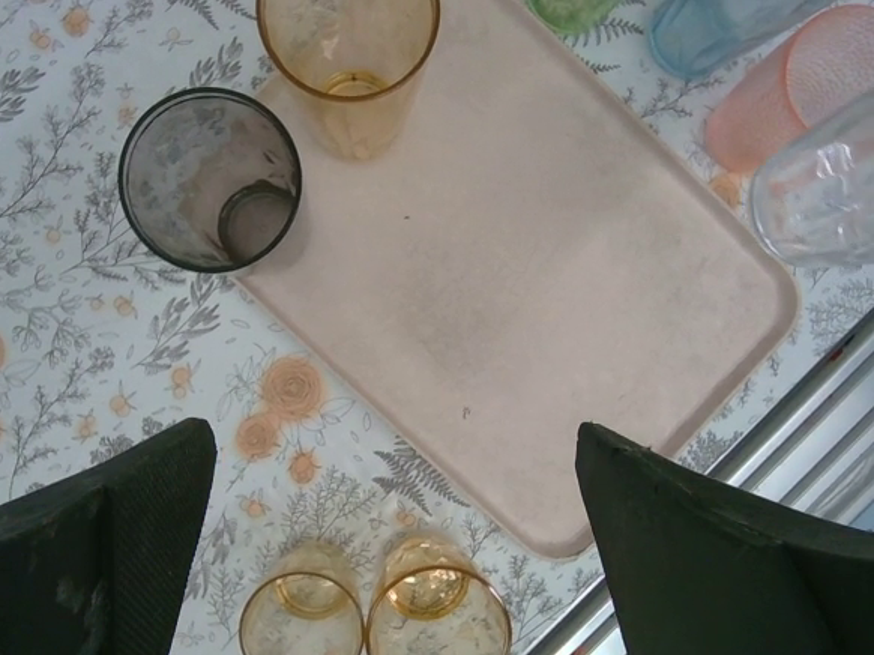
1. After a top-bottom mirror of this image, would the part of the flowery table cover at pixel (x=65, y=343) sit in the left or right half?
left
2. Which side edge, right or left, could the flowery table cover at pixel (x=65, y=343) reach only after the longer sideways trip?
right
